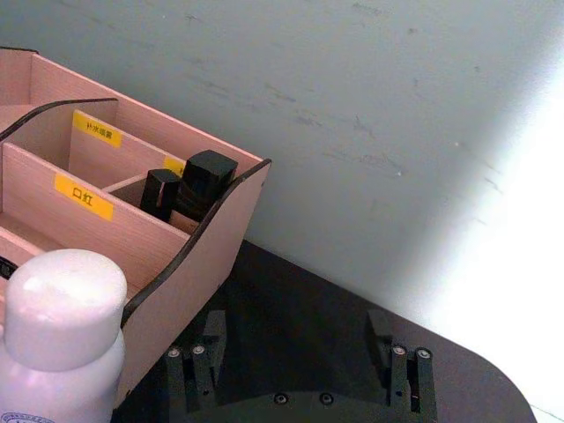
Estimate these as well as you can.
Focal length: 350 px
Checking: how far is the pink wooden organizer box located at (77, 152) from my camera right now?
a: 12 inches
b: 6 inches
a
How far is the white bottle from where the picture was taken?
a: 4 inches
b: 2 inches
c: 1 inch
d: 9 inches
a
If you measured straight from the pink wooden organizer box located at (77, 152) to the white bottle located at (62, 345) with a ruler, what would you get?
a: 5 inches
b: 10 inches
b
